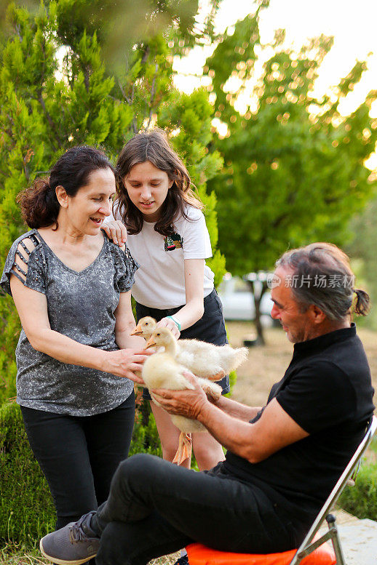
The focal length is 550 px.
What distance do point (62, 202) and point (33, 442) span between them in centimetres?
109

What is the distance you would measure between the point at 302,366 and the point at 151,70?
277 cm

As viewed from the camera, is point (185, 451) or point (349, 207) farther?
point (349, 207)

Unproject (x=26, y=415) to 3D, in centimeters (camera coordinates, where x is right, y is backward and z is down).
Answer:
(-73, -246, 60)

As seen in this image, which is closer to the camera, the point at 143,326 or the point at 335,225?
the point at 143,326

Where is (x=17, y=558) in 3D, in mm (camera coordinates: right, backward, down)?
(-1084, -3451, 1744)

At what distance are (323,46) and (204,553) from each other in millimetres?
8579

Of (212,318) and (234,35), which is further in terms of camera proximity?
(234,35)

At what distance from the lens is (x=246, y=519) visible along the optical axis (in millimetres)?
1970

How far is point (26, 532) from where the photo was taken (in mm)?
3605

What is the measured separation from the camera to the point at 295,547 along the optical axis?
2033mm

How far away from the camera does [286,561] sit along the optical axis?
198 cm

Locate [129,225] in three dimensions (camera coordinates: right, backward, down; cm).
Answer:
(-33, -310, -33)

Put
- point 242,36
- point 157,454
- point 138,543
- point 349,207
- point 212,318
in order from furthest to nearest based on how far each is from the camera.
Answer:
1. point 349,207
2. point 242,36
3. point 157,454
4. point 212,318
5. point 138,543

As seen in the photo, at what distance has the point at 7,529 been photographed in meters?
3.52

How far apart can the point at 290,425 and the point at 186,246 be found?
1.35 metres

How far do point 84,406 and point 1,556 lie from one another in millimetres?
1669

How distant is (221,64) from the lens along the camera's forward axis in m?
8.86

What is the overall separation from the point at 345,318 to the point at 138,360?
88 centimetres

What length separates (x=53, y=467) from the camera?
93.1 inches

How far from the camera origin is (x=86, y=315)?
252 centimetres

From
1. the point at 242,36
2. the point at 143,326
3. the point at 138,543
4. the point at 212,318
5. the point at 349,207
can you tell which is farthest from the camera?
the point at 349,207

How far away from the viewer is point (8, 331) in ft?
12.9
